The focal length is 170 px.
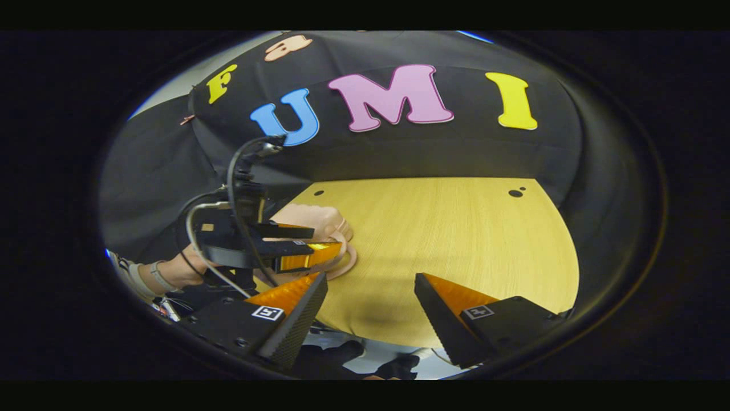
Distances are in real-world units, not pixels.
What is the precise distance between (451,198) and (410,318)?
44.6cm

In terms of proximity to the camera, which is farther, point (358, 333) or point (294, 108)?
point (294, 108)

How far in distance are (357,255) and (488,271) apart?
1.122ft

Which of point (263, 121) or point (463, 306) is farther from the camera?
point (263, 121)

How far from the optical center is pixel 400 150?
60.6cm

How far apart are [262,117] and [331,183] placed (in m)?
0.557

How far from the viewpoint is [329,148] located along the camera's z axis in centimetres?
67.8

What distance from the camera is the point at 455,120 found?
16.53 inches

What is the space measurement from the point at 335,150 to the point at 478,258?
0.690 m

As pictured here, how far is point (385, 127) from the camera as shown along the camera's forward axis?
536 millimetres

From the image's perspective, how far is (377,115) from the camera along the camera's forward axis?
49.7 cm

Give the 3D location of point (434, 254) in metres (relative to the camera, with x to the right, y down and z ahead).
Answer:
(0.165, 0.097, 0.385)

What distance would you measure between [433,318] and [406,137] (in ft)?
2.053

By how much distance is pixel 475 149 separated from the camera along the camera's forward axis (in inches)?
19.09

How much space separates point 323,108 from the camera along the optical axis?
0.509 meters

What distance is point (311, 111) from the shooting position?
522mm

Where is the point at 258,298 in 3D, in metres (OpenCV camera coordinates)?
(-0.074, 0.062, 0.087)

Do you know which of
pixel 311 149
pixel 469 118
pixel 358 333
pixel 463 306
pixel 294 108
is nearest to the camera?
pixel 463 306

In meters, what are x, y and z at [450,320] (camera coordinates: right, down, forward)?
(0.049, 0.066, 0.072)

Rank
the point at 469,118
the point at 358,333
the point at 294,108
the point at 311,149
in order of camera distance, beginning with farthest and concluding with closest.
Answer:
1. the point at 311,149
2. the point at 294,108
3. the point at 469,118
4. the point at 358,333

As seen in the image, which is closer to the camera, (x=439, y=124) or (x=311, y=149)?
(x=439, y=124)

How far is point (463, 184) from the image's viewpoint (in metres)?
0.574

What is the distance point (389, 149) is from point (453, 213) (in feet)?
1.194
